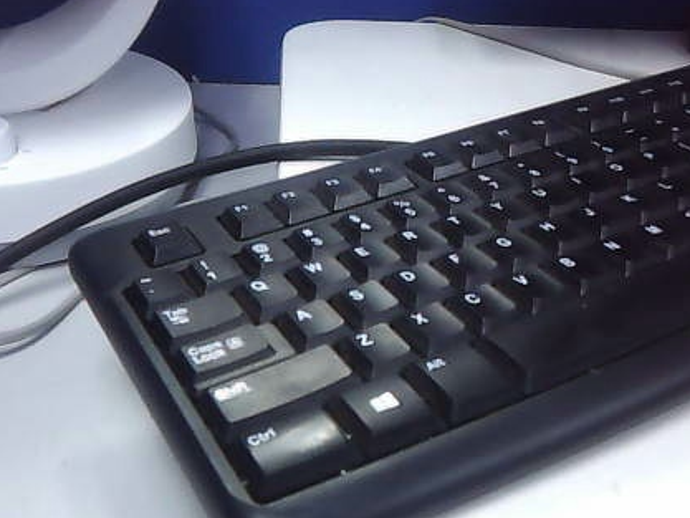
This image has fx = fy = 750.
From where the camera is, is the spot at 525,457 the more distant one compared to the keyboard at 485,277? True or false? If it isn't there, say NOT_FOUND. False
